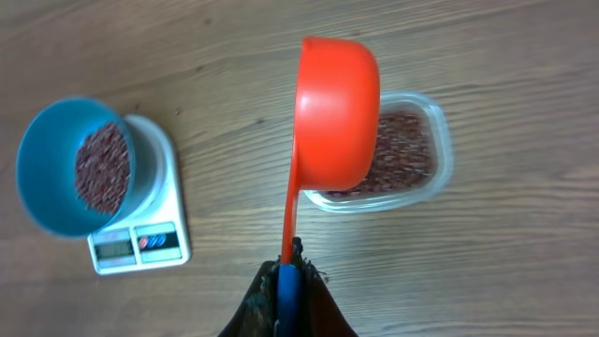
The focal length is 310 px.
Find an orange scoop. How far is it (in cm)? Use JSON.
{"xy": [338, 94], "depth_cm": 10.1}
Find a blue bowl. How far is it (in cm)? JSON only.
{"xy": [76, 115], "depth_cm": 39.1}
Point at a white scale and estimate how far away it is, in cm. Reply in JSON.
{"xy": [142, 243], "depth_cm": 43.0}
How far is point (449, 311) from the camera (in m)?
0.365
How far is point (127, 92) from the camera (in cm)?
46.8
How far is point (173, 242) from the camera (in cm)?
42.1
